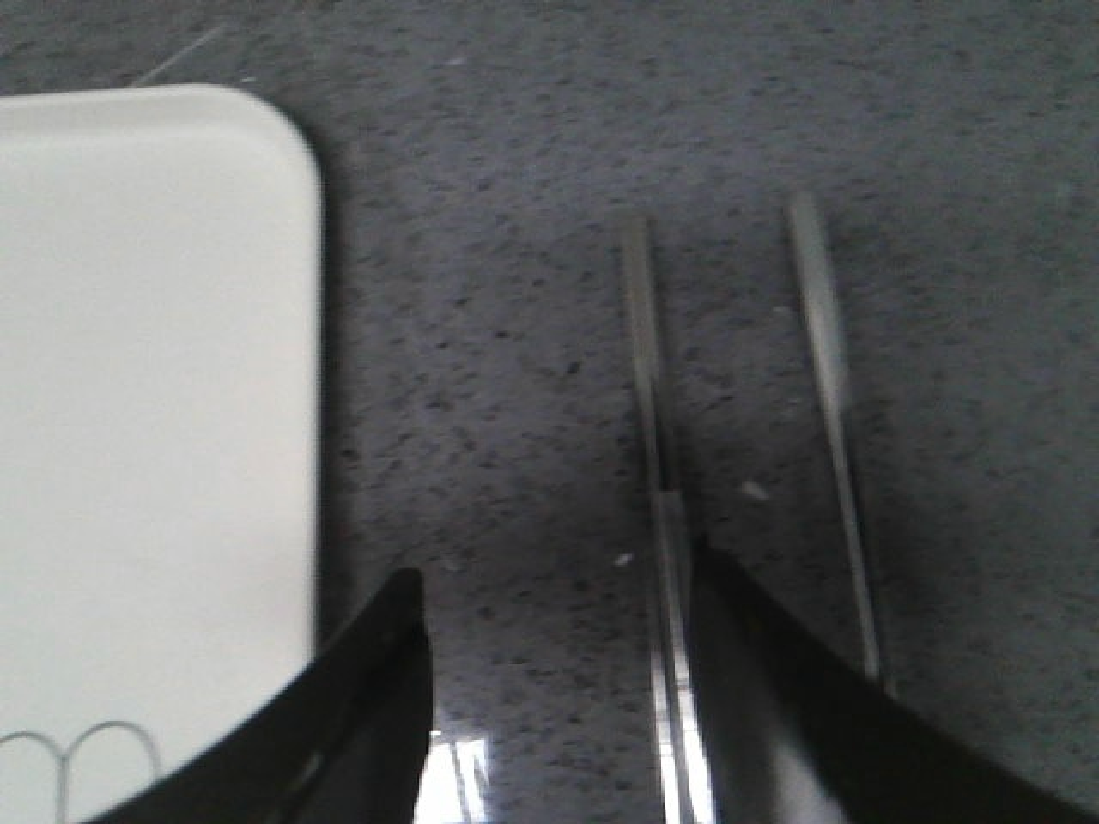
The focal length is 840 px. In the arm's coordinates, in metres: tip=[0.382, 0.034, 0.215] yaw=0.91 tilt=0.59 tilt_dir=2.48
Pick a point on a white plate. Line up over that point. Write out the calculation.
White plate: at (162, 206)
Spot straight below the gripper: (565, 607)
Gap right in the picture ≈ -0.105 m
Gap up in the picture ≈ 0.108 m
Picture right, in the arm's axes = (cos(yaw), sin(yaw)) = (cos(0.91), sin(0.91)) = (0.614, 0.790)
Picture up, in the arm's axes = (-sin(yaw), cos(yaw)) = (-0.790, 0.614)
Move = gap right · picture right + gap up · picture up = -0.105 · (0.614, 0.790) + 0.108 · (-0.790, 0.614) = (-0.150, -0.017) m
Goal = tip + move = (0.382, 0.034) + (-0.150, -0.017) = (0.232, 0.017) m
Length of the move = √((-0.150)² + (-0.017)²) = 0.151 m
Lined up before the move (within 0.02 m)? 0.151 ≥ 0.02, so no
